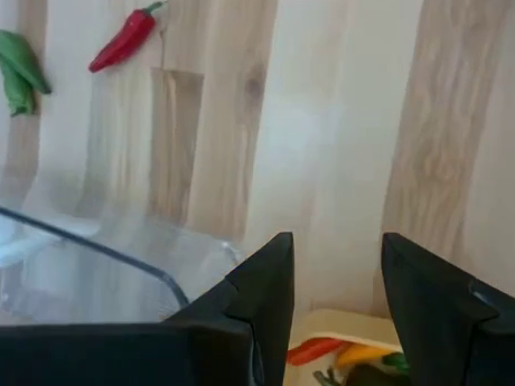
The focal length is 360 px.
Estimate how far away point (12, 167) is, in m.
0.283
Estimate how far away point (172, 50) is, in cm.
24.4
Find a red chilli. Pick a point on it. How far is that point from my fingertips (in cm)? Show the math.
Where the fingertips would meet: at (338, 251), depth ≈ 11.0 cm
Red chilli: at (125, 44), depth ≈ 24.1 cm
Forward = object depth - fingertip depth = 24.1 - 11.0 = 13.1 cm
Right of the fingertips ≈ -13.0 cm
Down from the fingertips ≈ -11.6 cm
Straight-line distance = √(forward² + right² + down²) = √(13.1² + (-13.0)² + (-11.6)²) = 21.8 cm
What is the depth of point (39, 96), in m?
0.271
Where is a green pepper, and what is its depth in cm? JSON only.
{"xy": [13, 48], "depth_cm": 25.9}
